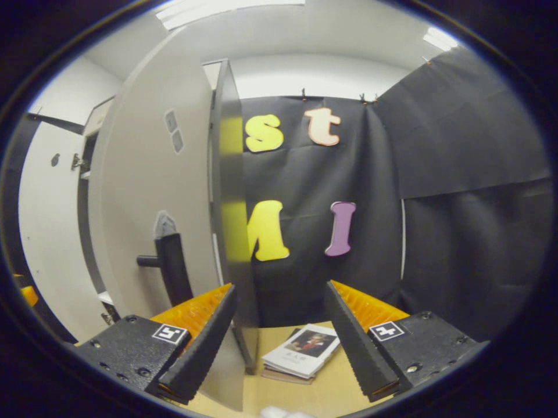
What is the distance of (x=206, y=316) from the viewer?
0.089 m

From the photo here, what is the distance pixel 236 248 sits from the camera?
0.396 meters

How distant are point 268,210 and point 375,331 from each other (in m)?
0.797

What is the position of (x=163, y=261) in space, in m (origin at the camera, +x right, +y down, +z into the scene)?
(-0.071, 0.036, 0.093)

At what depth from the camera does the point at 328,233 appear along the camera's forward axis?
82.7 cm

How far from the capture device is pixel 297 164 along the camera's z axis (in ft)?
2.830

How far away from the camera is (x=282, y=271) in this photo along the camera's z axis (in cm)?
82.6

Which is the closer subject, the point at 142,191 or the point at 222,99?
the point at 142,191

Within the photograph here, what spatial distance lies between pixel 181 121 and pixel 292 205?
690mm

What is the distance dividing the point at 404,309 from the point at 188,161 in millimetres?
1158

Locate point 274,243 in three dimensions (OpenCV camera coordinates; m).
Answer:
(-0.022, 0.179, 0.833)

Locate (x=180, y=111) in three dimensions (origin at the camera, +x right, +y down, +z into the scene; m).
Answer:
(-0.129, -0.148, 0.188)

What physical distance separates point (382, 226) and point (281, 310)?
69.2cm

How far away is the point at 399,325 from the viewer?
0.060m

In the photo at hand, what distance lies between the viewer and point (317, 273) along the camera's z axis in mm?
820

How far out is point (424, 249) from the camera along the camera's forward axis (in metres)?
0.617

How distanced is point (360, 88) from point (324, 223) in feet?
3.325

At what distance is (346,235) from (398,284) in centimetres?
45.2

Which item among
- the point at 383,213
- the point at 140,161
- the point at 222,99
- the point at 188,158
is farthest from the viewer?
the point at 383,213

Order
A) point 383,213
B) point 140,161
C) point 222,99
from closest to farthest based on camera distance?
1. point 140,161
2. point 222,99
3. point 383,213

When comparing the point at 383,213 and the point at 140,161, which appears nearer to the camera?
the point at 140,161

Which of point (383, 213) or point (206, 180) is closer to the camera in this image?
point (206, 180)

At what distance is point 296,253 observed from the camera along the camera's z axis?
32.67 inches
